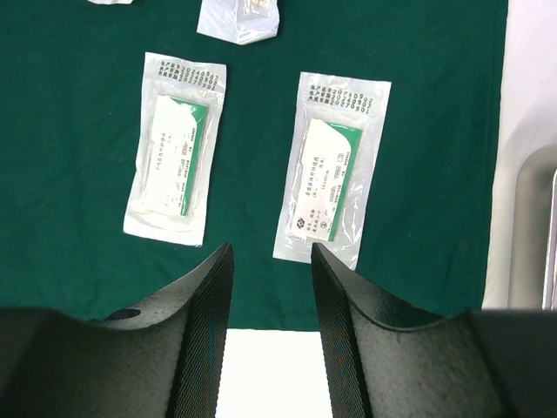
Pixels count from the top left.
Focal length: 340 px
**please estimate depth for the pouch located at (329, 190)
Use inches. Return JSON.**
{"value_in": 9.2}

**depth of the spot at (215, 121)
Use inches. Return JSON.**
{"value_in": 9.2}

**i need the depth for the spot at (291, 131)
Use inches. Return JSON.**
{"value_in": 9.1}

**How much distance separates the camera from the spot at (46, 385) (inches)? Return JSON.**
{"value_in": 1.4}

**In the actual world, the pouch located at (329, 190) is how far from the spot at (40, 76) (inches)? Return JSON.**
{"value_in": 8.8}

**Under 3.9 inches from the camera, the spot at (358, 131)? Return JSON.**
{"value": false}

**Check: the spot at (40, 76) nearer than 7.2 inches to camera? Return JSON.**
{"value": false}

